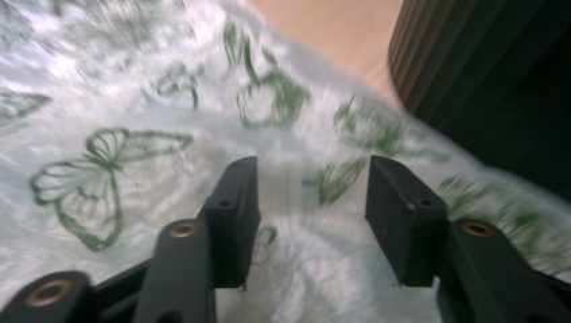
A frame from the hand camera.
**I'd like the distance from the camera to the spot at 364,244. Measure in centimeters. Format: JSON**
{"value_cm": 10.3}

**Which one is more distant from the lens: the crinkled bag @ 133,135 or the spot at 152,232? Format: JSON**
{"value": "crinkled bag @ 133,135"}

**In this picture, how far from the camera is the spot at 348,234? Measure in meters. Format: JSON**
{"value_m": 0.113}

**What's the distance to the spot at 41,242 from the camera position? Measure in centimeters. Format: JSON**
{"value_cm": 11.0}

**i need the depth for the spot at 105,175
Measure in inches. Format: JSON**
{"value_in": 4.9}

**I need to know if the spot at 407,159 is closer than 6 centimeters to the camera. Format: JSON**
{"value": false}

